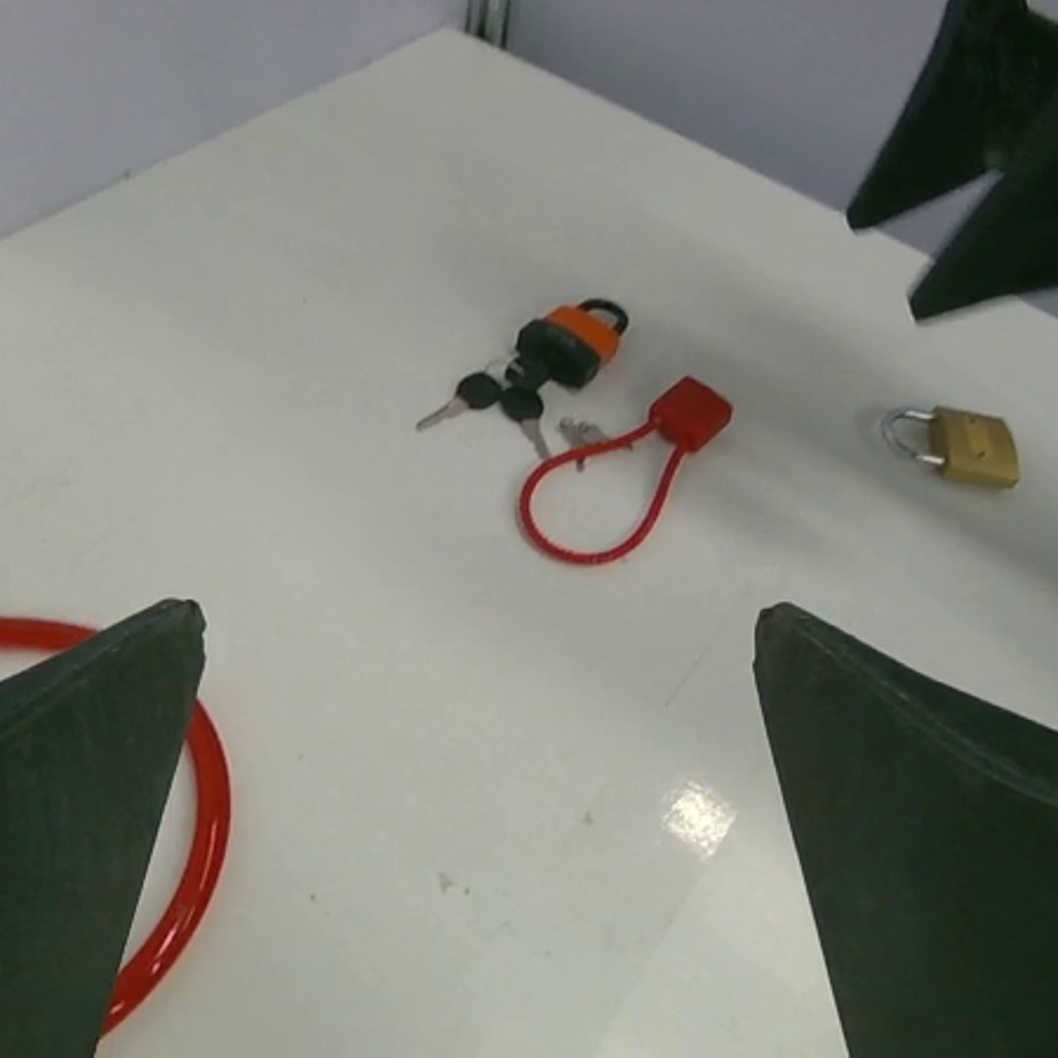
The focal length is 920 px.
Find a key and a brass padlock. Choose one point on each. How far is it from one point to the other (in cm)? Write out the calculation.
Key: pixel (478, 389), depth ≈ 49.2 cm
Brass padlock: pixel (974, 452), depth ≈ 49.1 cm
Gap in the image plane ≈ 27.0 cm
Depth gap = 49.2 - 49.1 = 0.1 cm
Distance = sqrt(gap in the image plane^2 + depth gap^2) = sqrt(27.0^2 + 0.1^2) = 27.0 cm
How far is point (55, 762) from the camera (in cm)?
10.0
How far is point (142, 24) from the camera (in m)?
0.528
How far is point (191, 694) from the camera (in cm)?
14.5
